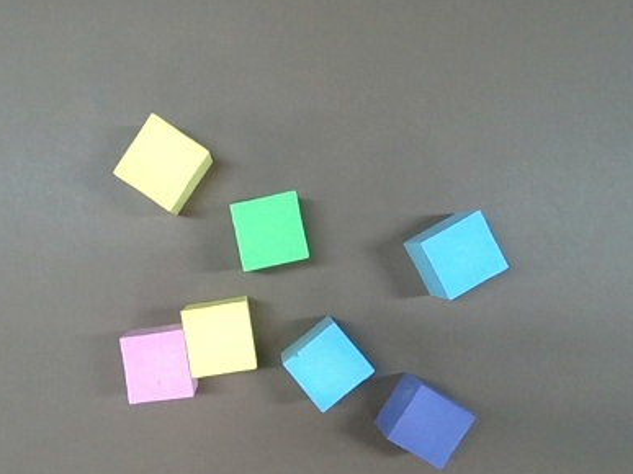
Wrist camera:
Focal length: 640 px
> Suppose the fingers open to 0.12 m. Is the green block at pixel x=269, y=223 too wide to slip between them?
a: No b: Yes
a
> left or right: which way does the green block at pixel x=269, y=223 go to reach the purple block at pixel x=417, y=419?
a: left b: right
b
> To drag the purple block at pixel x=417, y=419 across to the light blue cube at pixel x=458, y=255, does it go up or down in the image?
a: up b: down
a
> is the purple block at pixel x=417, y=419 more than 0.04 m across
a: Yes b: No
a
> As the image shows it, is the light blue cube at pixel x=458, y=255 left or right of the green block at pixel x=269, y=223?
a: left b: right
b
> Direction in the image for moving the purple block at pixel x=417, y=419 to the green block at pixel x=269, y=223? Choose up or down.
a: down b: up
b
